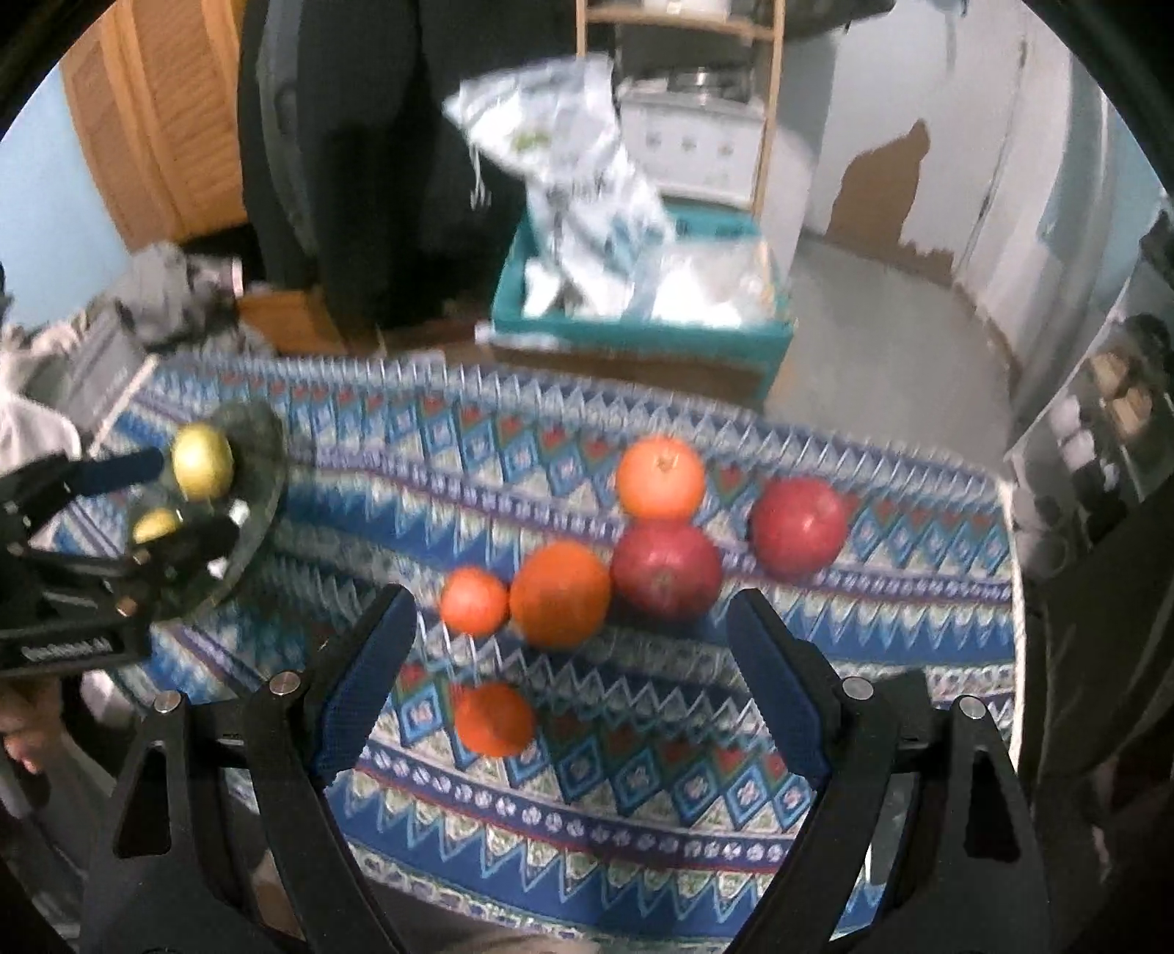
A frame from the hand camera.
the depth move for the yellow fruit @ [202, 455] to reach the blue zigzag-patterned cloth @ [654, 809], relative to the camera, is closer
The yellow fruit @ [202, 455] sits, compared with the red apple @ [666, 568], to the left in the photo.
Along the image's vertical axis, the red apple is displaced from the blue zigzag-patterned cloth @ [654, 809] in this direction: up.
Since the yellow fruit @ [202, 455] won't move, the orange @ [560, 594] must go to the left in the image to meet it.
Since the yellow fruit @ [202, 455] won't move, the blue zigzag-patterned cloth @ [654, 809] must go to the left in the image to meet it.
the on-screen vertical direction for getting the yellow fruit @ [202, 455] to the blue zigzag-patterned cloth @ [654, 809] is down
